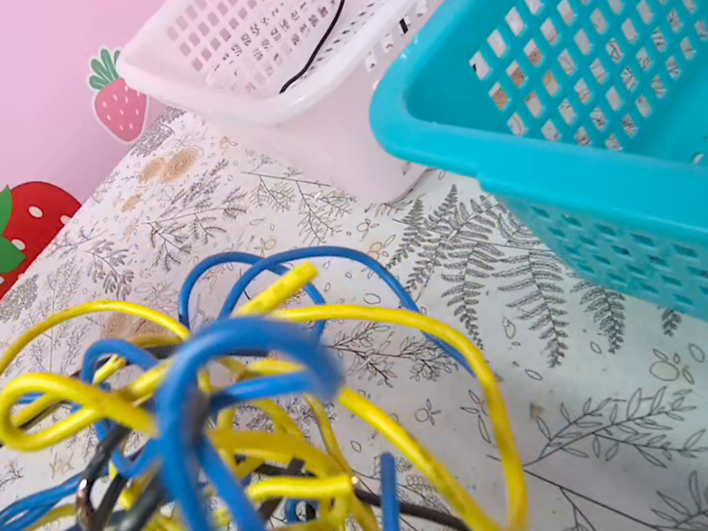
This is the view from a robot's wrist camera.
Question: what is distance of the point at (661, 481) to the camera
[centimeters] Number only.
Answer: 21.0

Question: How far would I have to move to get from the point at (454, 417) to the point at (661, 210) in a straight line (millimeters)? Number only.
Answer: 131

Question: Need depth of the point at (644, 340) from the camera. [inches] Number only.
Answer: 9.4

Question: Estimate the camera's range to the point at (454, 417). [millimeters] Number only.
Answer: 251

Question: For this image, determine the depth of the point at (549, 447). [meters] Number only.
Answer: 0.230

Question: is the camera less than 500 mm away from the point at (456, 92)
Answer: yes

